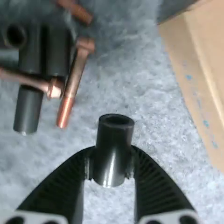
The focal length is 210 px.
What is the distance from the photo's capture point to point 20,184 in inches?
7.34

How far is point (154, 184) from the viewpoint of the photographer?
0.308 ft

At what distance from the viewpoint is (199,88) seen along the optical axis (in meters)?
0.15

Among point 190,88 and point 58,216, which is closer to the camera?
point 58,216

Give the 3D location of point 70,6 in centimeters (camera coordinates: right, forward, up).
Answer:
(-3.0, 15.7, 7.7)

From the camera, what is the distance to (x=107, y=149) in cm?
10.6

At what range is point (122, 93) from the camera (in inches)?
7.24

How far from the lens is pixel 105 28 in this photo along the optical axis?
0.557ft

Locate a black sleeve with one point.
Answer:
[115, 133]

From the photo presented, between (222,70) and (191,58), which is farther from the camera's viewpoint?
(222,70)

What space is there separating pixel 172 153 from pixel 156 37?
0.11m

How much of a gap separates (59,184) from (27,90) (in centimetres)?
9.2

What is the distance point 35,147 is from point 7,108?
0.125 feet

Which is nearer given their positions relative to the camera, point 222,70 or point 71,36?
point 71,36

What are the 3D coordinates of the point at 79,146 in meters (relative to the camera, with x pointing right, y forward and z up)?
(-0.029, 0.188, -0.030)

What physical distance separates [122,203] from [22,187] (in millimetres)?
94

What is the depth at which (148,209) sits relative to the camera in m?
0.08

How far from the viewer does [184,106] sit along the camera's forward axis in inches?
7.77
